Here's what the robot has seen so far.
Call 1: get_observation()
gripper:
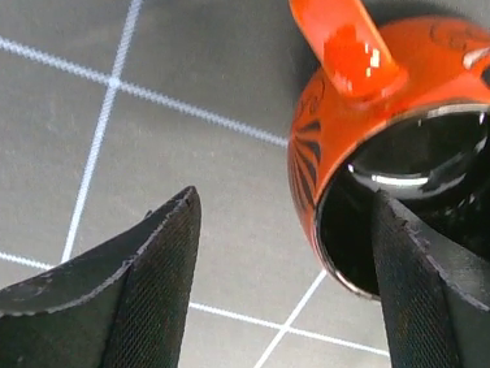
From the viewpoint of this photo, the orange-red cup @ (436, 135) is 0.165 metres away.
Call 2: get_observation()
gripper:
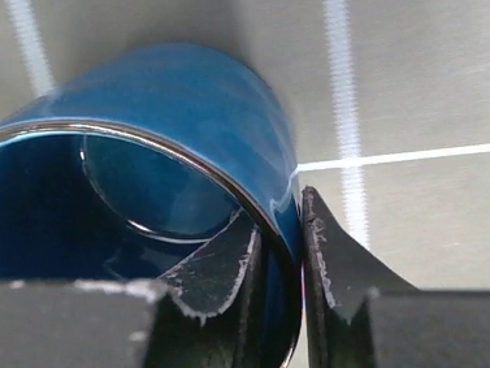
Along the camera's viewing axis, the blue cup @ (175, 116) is 0.118 metres out.
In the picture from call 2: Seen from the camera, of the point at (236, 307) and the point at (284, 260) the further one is the point at (284, 260).
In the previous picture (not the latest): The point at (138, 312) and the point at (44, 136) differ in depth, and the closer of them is the point at (138, 312).
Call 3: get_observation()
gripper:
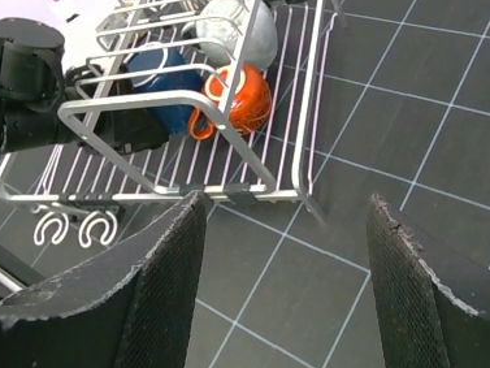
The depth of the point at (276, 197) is 0.532 metres.
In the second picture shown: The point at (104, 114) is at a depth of 0.110 metres.
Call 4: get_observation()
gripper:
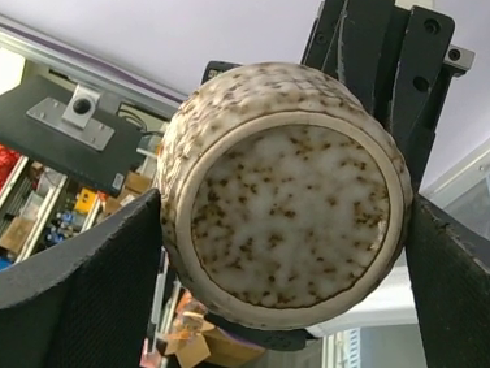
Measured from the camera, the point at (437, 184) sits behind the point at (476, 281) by 0.751 metres.
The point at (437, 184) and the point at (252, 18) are 0.428 metres apart.
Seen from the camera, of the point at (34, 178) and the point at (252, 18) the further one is the point at (34, 178).
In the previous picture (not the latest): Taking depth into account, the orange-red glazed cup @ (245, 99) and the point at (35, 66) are 0.225 metres apart.
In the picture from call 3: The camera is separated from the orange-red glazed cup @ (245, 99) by 0.576 metres.
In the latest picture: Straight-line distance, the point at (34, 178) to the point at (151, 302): 4.406 metres.
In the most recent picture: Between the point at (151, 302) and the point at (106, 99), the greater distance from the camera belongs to the point at (106, 99).
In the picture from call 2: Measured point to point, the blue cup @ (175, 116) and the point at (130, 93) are 0.016 metres apart.
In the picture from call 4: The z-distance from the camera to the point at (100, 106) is 0.793 metres.
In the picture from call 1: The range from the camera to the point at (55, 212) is 0.217 metres.
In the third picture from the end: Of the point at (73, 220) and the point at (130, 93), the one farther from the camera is the point at (73, 220).
